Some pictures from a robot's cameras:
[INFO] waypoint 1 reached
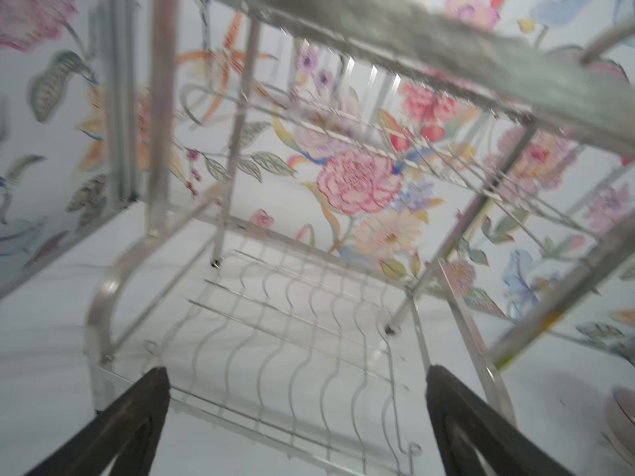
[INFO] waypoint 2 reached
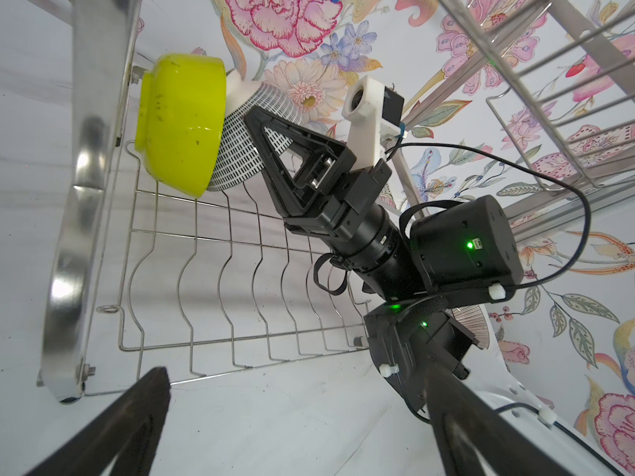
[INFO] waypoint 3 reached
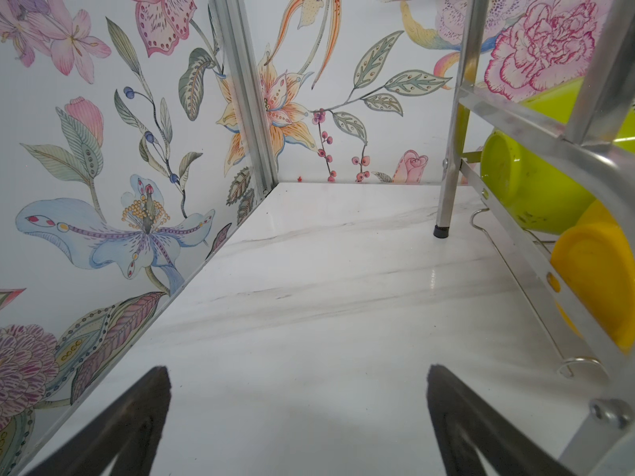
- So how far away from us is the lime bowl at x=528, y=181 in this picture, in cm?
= 20
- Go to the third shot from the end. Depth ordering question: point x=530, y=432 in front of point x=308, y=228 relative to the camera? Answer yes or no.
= yes
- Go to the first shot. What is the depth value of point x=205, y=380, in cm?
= 29
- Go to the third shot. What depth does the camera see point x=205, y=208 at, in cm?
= 42
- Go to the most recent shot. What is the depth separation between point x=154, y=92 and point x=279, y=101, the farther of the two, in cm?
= 17
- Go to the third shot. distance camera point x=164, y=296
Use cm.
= 36
